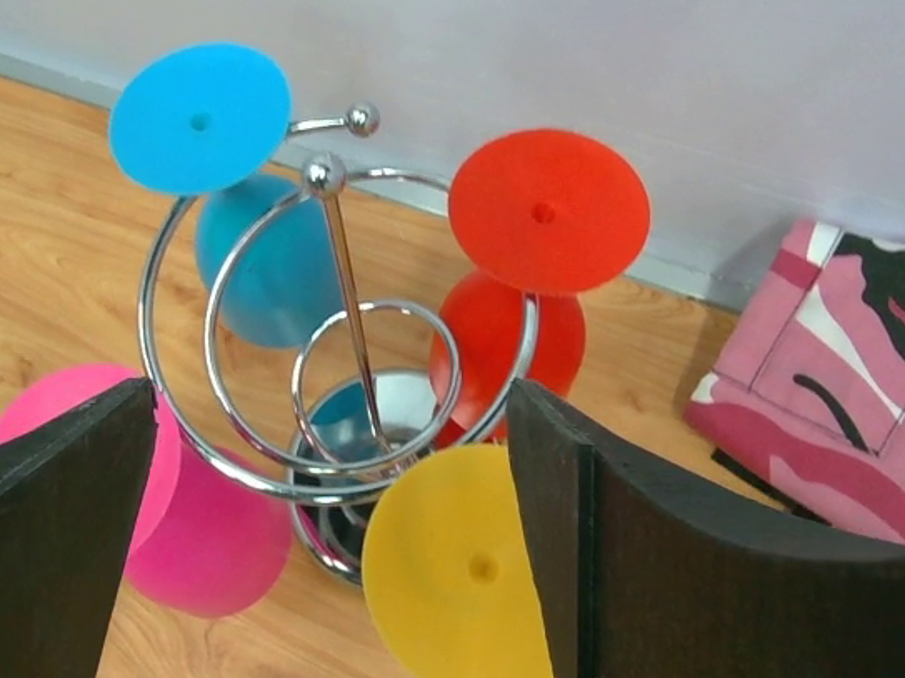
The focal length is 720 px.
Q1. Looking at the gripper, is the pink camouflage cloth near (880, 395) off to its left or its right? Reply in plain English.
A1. With respect to the fingers, the pink camouflage cloth near (880, 395) is located on the right.

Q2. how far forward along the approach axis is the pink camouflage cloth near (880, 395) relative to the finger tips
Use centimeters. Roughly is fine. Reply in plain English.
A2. Depth-wise, along the approach, the pink camouflage cloth near (880, 395) lies in front of the fingers by 14 centimeters.

